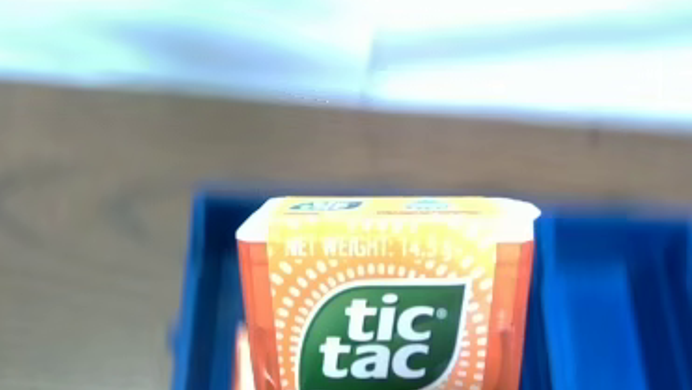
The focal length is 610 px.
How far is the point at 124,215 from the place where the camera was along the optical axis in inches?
15.57

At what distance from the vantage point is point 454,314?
6.7 centimetres

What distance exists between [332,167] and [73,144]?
0.17 m

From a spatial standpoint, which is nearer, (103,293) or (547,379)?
(547,379)

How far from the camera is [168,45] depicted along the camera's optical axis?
39.5 cm

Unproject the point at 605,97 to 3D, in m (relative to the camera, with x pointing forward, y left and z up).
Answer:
(0.459, -0.200, 0.074)

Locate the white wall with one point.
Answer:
(633, 2)

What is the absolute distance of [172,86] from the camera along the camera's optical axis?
435mm

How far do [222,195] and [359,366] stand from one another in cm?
25.5

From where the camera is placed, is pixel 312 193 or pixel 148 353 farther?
pixel 312 193

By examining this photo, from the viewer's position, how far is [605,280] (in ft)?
1.30

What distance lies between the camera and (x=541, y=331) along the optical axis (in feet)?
1.00

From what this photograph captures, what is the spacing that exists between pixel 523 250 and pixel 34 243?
0.38m

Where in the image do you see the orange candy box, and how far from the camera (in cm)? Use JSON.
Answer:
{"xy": [387, 355], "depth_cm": 6.8}

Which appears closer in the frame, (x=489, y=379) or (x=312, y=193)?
(x=489, y=379)

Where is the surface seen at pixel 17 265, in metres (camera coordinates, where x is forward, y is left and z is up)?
(0.374, 0.199, -0.044)

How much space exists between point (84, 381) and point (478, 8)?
329 millimetres

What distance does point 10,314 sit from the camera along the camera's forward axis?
1.184ft

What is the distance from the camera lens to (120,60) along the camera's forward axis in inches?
16.17
